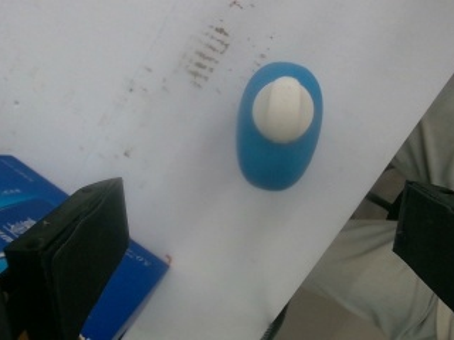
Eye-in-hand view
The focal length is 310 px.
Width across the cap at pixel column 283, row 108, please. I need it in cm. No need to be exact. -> I'd say 3 centimetres.
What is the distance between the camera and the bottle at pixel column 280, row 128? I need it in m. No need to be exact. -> I'd say 0.16 metres.
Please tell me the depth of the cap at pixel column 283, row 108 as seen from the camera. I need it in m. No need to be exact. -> That's 0.16 metres.
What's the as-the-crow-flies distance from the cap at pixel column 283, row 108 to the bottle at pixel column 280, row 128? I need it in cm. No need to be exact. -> Looks like 1 centimetre.
